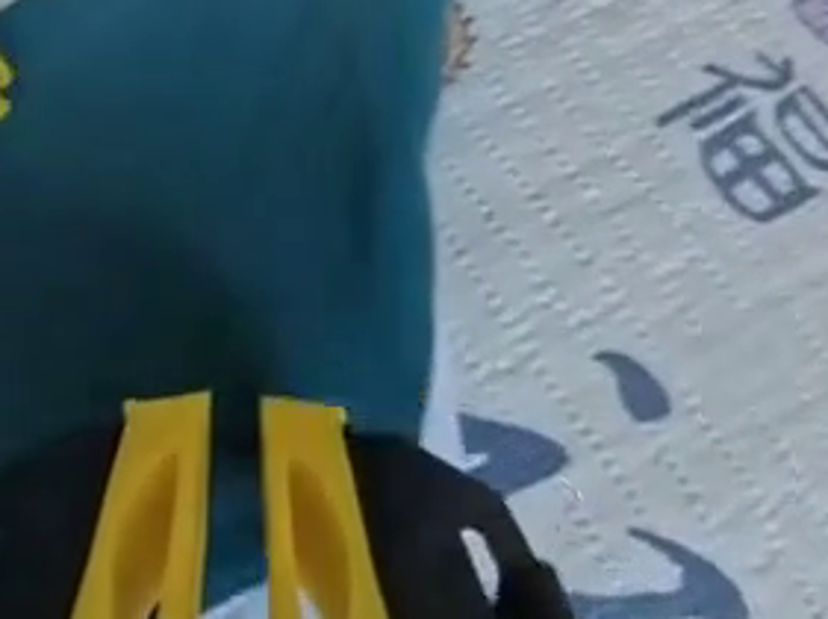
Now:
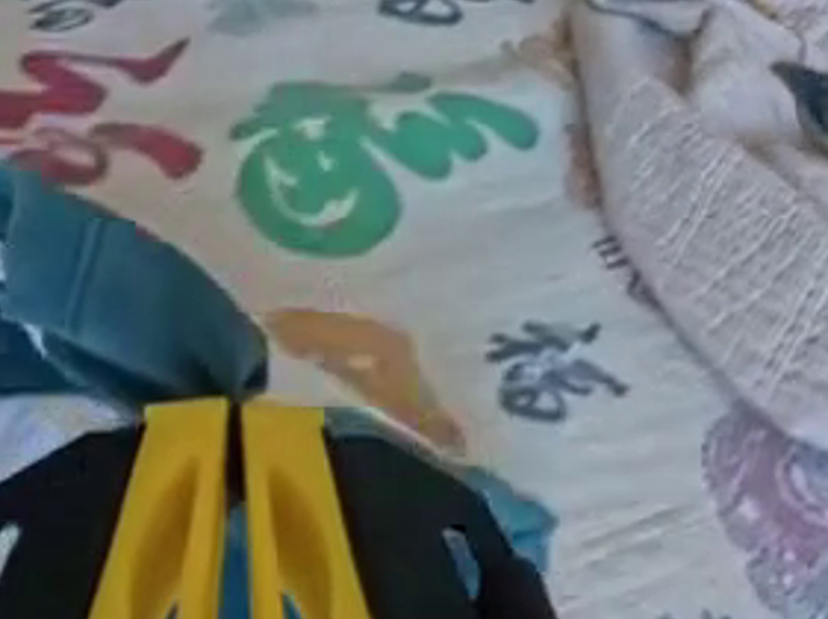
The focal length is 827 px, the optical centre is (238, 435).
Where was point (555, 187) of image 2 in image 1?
out of view
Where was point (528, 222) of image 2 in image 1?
out of view
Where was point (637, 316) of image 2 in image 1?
out of view
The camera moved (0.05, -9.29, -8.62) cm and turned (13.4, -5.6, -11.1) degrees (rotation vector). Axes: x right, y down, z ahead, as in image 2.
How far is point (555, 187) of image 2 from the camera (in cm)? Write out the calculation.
Match in image 1: out of view, so can't triangulate
Depth ≈ 38.1 cm
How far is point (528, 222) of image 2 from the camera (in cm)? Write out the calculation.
Match in image 1: out of view, so can't triangulate
Depth ≈ 37.4 cm
